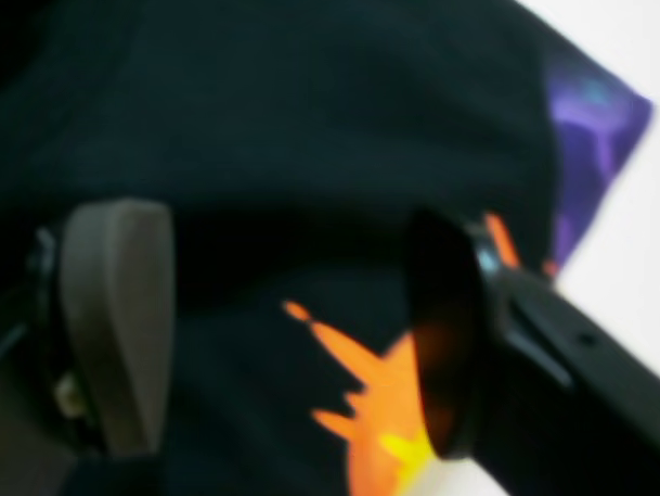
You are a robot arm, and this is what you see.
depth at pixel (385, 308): 0.186 m
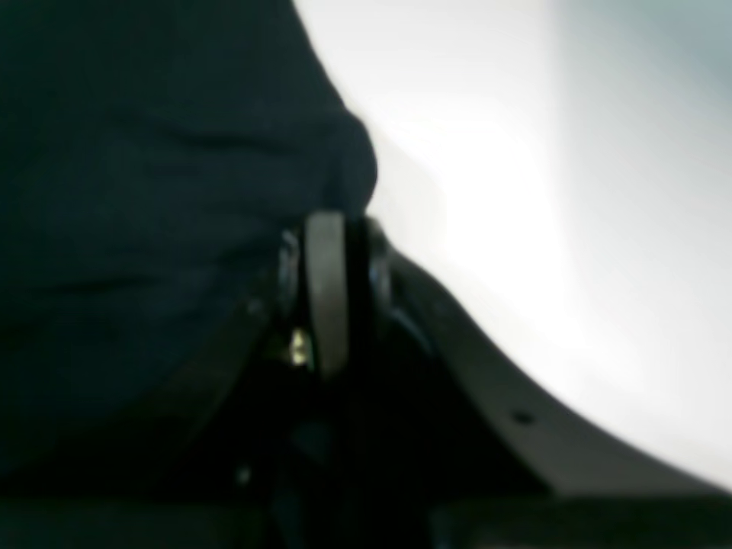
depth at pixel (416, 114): 0.145 m
